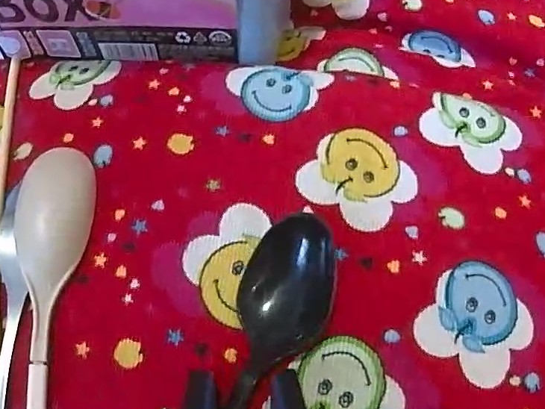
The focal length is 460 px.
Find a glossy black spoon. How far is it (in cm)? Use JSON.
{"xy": [285, 291], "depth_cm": 11.8}
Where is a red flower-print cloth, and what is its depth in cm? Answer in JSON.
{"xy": [509, 342], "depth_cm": 12.2}
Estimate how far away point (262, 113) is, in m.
0.157
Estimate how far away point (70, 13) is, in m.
0.155
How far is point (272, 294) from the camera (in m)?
0.118
